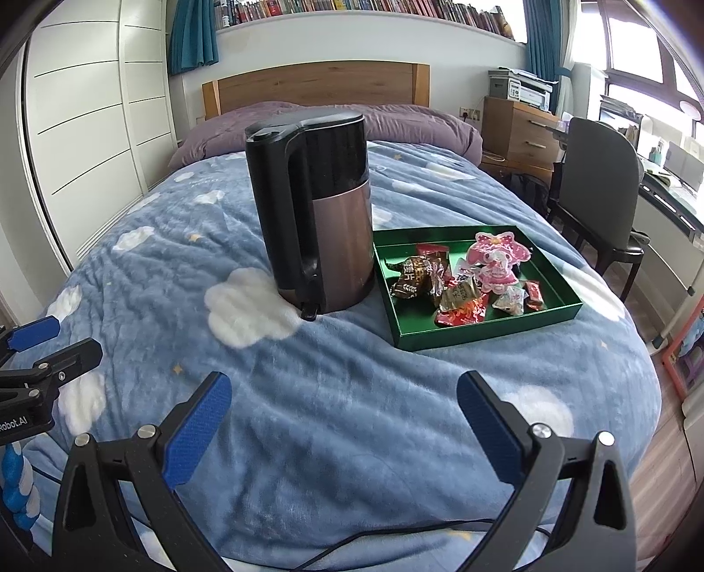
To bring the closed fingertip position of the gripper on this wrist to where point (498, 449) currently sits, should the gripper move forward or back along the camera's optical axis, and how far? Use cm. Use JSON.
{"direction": "back", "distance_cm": 6.2}

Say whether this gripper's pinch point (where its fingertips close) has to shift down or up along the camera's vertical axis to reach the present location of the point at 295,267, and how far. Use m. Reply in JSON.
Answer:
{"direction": "up", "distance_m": 0.061}

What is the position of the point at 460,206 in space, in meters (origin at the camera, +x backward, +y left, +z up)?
(-0.542, -0.259, 0.198)

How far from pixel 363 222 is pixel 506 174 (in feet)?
5.401

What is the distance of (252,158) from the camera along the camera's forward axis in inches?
6.74

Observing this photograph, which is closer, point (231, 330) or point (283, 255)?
point (283, 255)

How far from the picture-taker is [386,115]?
109.7 cm

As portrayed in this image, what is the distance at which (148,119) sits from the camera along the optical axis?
1097 mm

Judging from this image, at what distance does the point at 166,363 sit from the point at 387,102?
1.858 metres

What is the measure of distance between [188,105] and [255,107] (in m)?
0.637

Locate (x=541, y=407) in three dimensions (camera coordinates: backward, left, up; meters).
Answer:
(-0.218, -0.215, -0.122)

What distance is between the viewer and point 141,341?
31.0 cm

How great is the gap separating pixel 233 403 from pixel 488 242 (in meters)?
0.418

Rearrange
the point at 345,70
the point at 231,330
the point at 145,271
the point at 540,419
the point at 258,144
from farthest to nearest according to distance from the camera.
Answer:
the point at 345,70 > the point at 145,271 > the point at 231,330 > the point at 540,419 > the point at 258,144

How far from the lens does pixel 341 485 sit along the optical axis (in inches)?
7.37

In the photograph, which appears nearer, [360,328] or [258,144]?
[258,144]

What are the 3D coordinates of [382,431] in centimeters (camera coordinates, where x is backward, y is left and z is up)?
(-21.9, -3.4, -12.2)

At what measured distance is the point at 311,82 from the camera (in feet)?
4.453

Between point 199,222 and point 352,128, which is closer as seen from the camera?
point 352,128

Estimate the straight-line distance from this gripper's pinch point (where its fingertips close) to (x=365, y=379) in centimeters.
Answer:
15.0

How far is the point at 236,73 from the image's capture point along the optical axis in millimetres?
1275

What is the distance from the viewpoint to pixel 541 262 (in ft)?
1.230

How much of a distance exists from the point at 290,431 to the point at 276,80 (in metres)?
1.934

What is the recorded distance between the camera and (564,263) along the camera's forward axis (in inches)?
15.08

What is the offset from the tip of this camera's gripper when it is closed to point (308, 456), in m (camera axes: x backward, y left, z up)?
(-0.078, 0.033, -0.105)

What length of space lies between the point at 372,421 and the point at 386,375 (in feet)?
0.181

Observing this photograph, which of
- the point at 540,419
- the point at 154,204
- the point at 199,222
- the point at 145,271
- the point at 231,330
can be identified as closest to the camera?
the point at 540,419
